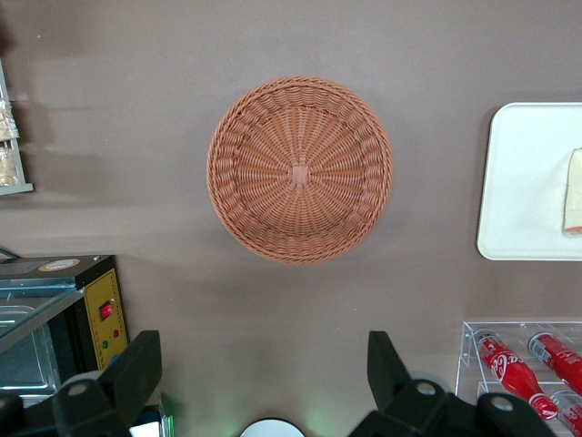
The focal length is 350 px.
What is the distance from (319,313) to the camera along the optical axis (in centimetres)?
66.5

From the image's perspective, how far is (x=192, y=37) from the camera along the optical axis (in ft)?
1.86

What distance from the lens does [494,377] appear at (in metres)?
0.59

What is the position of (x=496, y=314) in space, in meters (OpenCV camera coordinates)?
(0.377, 0.170, 0.652)

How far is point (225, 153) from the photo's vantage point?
1.881ft

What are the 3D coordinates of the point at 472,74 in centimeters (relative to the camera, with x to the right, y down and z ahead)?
(28.8, -24.0, 56.4)

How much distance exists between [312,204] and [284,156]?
3.74 inches

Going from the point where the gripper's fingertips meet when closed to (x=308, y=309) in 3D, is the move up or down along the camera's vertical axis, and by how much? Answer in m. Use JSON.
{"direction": "down", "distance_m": 0.109}

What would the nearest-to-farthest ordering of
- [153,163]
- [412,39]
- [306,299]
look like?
[412,39], [153,163], [306,299]

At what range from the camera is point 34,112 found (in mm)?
602

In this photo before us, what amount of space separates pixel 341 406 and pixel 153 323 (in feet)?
1.34

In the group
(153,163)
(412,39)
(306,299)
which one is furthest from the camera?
(306,299)

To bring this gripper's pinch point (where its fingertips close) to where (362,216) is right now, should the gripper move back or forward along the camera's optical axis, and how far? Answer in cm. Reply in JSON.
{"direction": "forward", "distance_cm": 42.3}

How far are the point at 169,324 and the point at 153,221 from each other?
0.669ft

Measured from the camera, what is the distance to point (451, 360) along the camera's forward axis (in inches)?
26.58

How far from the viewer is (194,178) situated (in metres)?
0.62

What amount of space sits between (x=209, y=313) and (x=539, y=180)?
63.3 cm

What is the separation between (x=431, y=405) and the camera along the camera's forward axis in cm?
9.6

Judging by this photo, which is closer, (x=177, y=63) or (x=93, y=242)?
(x=177, y=63)

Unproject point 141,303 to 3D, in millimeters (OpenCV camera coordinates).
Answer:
(-291, 154, 673)

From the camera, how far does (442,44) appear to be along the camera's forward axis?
0.56 m

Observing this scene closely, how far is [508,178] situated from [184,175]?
55.8 cm

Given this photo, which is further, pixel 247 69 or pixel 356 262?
pixel 356 262

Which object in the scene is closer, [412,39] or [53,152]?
[412,39]

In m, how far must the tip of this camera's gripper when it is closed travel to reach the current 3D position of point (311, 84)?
0.45

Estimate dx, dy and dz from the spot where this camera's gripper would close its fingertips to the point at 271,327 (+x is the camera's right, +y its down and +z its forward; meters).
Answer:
(-0.030, 0.146, 0.511)

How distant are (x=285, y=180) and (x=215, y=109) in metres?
0.17
